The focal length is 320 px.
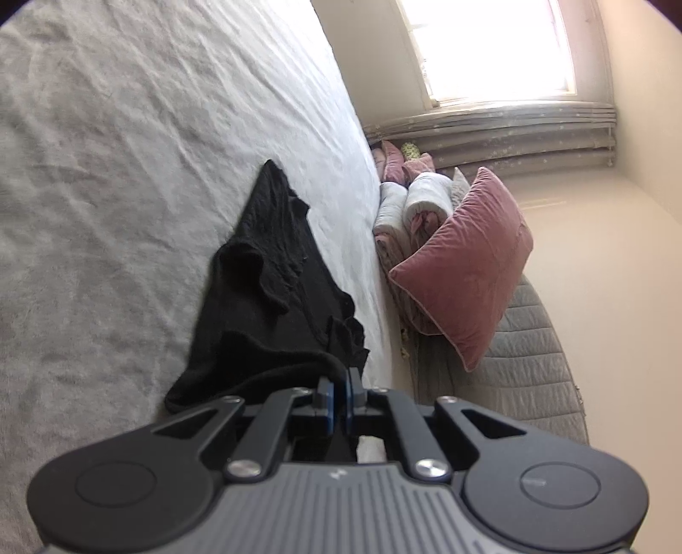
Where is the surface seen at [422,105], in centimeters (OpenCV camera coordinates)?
(63.1, -145.8, 201.0)

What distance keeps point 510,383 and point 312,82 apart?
114.7 cm

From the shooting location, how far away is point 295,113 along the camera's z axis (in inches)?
18.74

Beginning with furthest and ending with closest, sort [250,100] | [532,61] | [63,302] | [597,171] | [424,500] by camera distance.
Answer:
[597,171] > [532,61] > [250,100] > [63,302] > [424,500]

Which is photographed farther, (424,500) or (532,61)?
(532,61)

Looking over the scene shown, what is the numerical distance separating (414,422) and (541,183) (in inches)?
107.13

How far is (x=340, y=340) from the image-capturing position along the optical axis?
47.3 centimetres

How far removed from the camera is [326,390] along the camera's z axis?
11.3 centimetres

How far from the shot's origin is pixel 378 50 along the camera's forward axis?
1.745 meters

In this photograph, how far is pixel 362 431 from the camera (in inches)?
3.94

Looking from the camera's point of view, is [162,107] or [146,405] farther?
[162,107]

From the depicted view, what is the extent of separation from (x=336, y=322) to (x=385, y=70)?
87.10 inches

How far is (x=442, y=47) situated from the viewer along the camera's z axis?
1.762m

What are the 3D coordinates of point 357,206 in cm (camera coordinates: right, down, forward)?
(5.1, -24.6, 82.0)

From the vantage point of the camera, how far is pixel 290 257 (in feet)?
1.195

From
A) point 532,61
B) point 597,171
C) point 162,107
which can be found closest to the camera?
point 162,107

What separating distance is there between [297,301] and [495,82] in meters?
2.653

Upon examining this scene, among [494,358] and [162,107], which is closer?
[162,107]

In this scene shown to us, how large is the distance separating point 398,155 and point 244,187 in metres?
1.884

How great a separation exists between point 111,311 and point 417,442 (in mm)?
157

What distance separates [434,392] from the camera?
1042 millimetres

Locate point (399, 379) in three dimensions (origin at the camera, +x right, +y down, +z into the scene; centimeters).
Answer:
(17.3, 22.2, 86.5)

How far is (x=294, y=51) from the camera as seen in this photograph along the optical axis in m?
0.544
